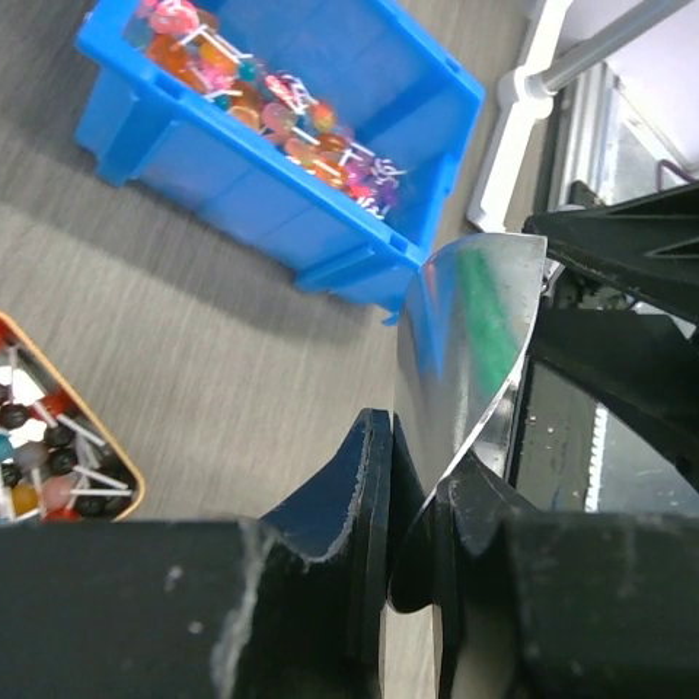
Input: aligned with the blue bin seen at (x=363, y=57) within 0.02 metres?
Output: no
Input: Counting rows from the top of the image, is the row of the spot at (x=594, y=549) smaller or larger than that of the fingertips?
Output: larger
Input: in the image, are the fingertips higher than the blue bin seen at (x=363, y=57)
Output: no
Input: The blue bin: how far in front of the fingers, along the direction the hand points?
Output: approximately 0.313 metres
